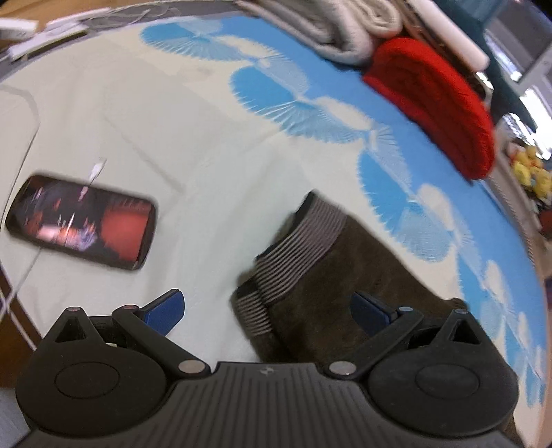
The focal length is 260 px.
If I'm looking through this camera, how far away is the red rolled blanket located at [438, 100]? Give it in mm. 583
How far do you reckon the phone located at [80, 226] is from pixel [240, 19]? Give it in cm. 79.3
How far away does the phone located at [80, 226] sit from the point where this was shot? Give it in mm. 187
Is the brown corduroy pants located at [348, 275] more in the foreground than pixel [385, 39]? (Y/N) Y
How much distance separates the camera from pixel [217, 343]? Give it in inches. 7.9
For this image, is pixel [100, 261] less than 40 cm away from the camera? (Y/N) Y
